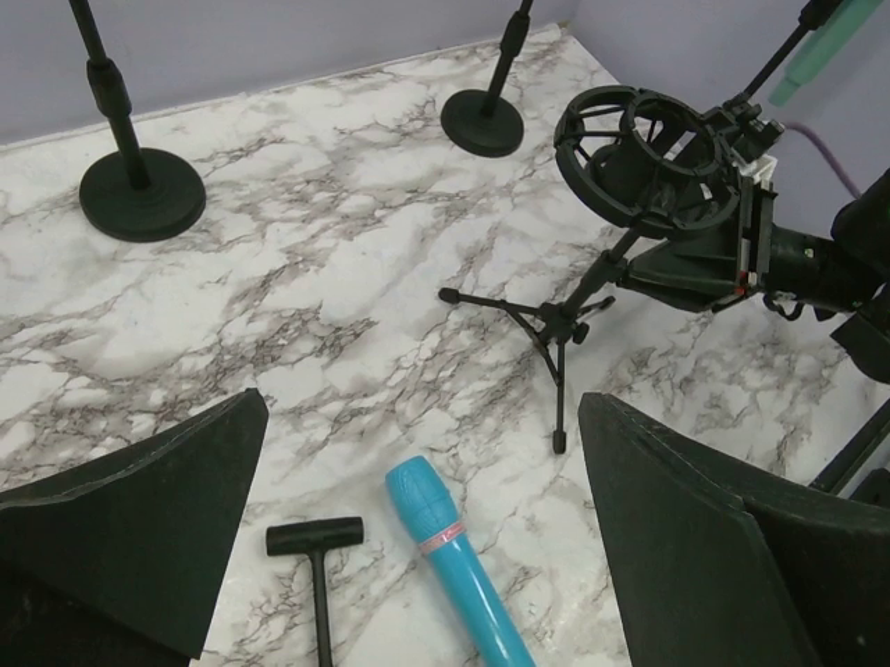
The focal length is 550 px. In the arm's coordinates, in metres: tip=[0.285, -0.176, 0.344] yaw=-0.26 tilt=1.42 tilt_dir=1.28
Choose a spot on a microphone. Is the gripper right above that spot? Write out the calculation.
Microphone: pixel (422, 499)
Spot straight below the gripper: (342, 576)
Offset right in the image ~ 0.052 m
Offset up in the image ~ 0.052 m
Image right, in the arm's axes = (cos(yaw), sin(yaw)) = (cos(-0.26), sin(-0.26)) = (0.966, -0.257)
Image up, in the arm's axes = (-sin(yaw), cos(yaw)) = (0.257, 0.966)
Move = offset right * image right + offset up * image up = 0.052 * (0.966, -0.257) + 0.052 * (0.257, 0.966) = (0.064, 0.037) m
Target = tip + move = (0.285, -0.176) + (0.064, 0.037) = (0.349, -0.139) m
Length of the move = sqrt(0.064**2 + 0.037**2) = 0.074 m
Lined up (within 0.02 m)? 0.074 >= 0.02, so no
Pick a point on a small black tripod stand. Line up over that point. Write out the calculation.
Small black tripod stand: pixel (561, 318)
Spot straight below the gripper: (342, 576)
Offset right in the image ~ 0.174 m
Offset up in the image ~ 0.220 m
Image right, in the arm's axes = (cos(yaw), sin(yaw)) = (cos(-0.26), sin(-0.26)) = (0.966, -0.257)
Image up, in the arm's axes = (-sin(yaw), cos(yaw)) = (0.257, 0.966)
Move = offset right * image right + offset up * image up = 0.174 * (0.966, -0.257) + 0.220 * (0.257, 0.966) = (0.225, 0.168) m
Target = tip + move = (0.285, -0.176) + (0.225, 0.168) = (0.510, -0.008) m
Length of the move = sqrt(0.225**2 + 0.168**2) = 0.281 m
Lined up to begin with (within 0.02 m)? 0.281 >= 0.02, so no
